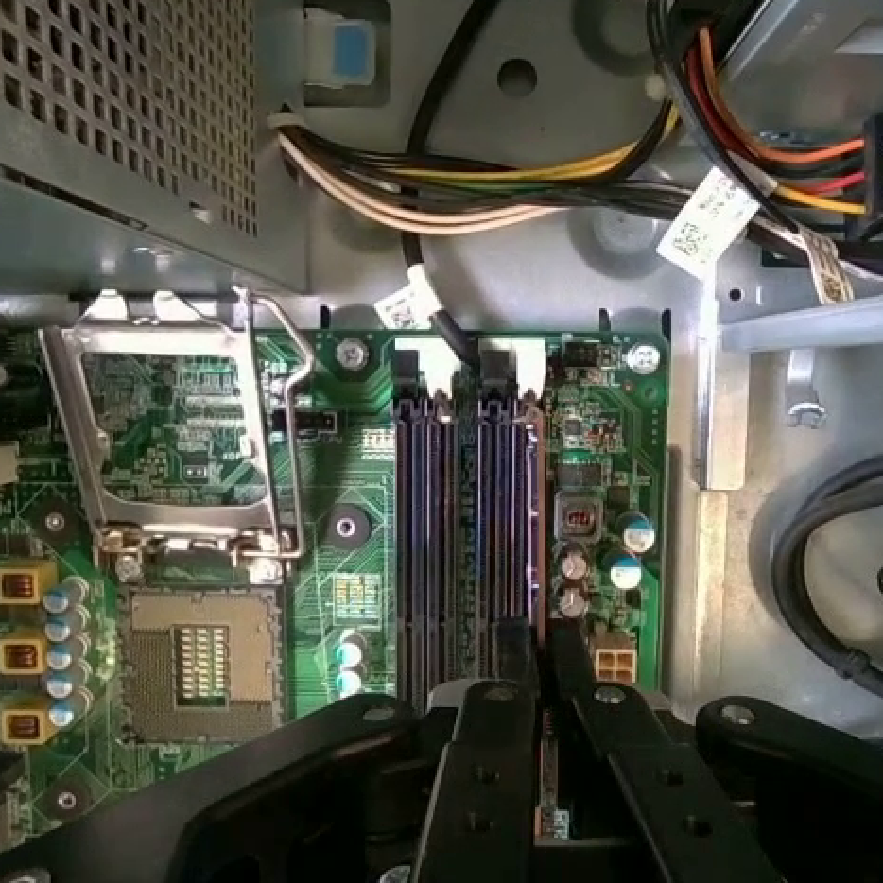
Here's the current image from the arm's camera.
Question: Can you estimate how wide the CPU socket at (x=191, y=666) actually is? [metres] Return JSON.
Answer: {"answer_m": 0.040}

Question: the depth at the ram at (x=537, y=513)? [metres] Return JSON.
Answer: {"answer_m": 0.179}

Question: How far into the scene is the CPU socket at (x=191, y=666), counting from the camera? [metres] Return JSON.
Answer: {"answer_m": 0.192}

